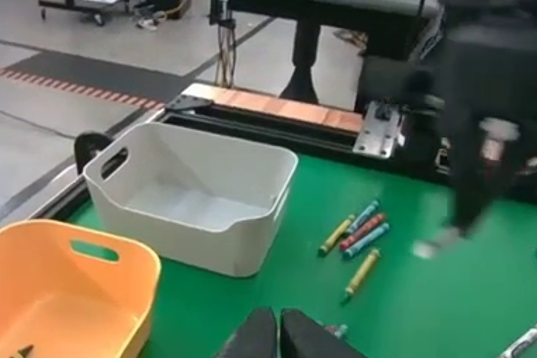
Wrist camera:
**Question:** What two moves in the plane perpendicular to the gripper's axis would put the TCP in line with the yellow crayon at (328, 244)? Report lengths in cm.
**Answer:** 8.7 right and 10.9 down

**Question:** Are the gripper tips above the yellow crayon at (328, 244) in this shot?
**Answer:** No

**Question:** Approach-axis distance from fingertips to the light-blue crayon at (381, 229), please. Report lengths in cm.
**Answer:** 39.8

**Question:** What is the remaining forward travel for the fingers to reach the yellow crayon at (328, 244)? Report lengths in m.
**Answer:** 0.368

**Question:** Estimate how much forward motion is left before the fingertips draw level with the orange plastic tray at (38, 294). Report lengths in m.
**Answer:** 0.275

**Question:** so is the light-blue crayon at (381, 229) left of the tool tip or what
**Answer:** No

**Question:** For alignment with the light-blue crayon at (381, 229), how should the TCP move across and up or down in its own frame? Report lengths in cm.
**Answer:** 15.2 right and 10.1 down

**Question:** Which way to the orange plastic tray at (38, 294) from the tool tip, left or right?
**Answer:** left

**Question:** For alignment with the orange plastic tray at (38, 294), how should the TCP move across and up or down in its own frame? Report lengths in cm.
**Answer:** 19.1 left and 12.4 down

